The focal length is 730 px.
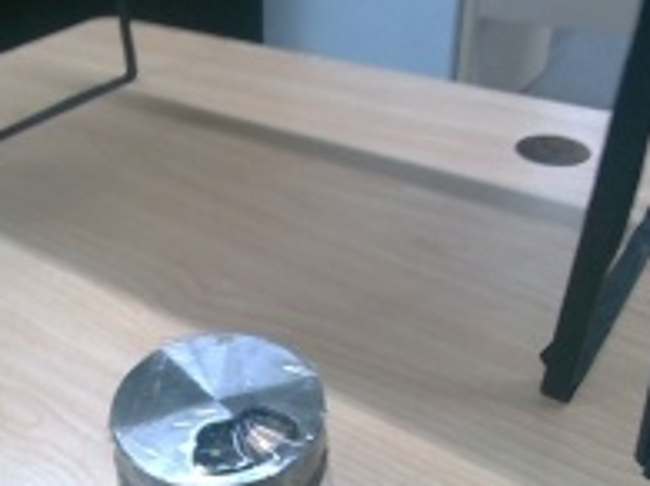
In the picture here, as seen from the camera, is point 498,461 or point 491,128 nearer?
point 498,461

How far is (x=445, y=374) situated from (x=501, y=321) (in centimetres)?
6.4

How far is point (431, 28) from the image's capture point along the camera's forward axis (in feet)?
6.244

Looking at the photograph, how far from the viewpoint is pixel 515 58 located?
2.129m

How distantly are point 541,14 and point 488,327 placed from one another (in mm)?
1488

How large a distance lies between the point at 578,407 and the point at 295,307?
6.79 inches

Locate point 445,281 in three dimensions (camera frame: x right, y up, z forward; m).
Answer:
(0.078, -0.026, 0.495)

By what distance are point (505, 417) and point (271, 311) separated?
0.152m

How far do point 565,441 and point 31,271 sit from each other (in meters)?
0.355

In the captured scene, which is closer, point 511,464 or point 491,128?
point 511,464

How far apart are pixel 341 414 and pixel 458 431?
2.40 inches

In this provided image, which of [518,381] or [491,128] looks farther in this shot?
[491,128]

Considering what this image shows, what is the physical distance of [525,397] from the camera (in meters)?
0.409

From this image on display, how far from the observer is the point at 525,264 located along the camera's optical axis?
0.516 m

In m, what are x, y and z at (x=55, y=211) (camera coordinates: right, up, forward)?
(-0.217, 0.026, 0.563)

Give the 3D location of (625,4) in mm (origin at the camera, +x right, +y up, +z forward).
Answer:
(637, 511, 1669)

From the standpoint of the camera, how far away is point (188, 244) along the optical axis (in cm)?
52.4

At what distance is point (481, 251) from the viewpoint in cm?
52.8

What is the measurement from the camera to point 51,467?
0.348 m

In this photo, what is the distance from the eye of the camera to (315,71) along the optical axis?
833mm

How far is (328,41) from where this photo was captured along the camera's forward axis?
208.0 cm
